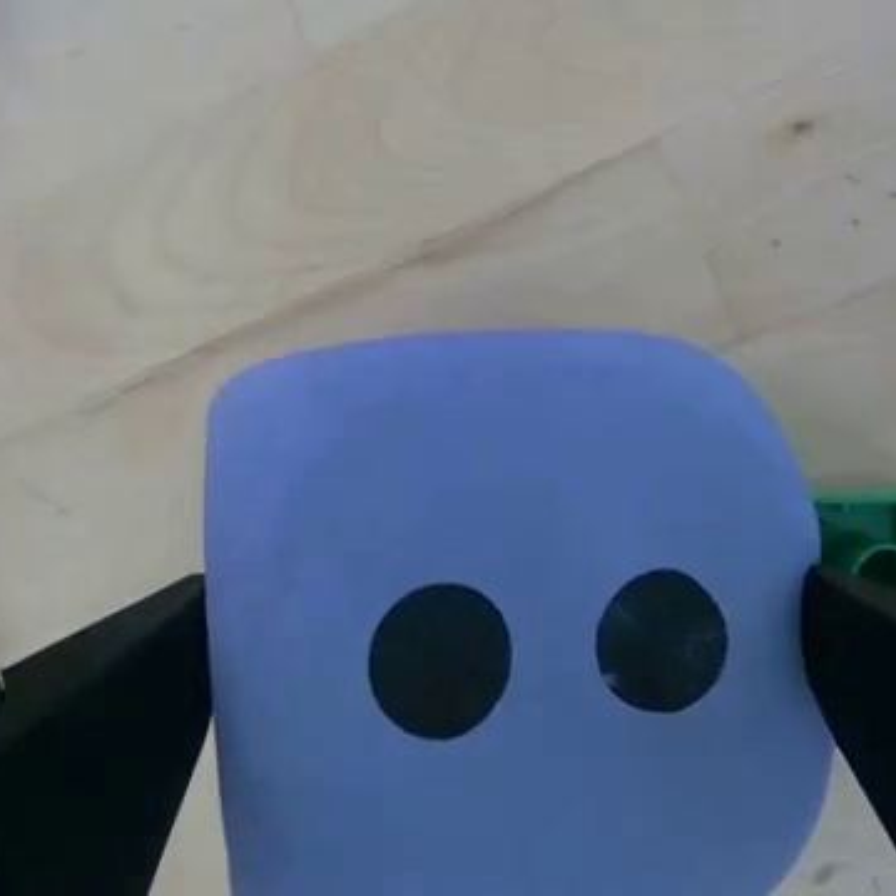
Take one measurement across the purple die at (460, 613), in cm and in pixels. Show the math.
Real size ≈ 7.3 cm
Endpoints: (210, 613), (800, 613)
Size in pixels = 800 - 210 = 590 px
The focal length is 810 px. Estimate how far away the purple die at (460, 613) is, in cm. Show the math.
Distance from the camera = focal length · real size / size in pixels = 810 · 7.3 / 590 = 10.0 cm
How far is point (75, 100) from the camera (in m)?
0.160
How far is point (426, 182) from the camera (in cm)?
15.0
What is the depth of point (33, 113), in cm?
16.2
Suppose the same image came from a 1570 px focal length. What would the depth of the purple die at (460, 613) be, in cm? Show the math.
Distance from the camera = focal length · real size / size in pixels = 1570 · 7.3 / 590 = 19.4 cm
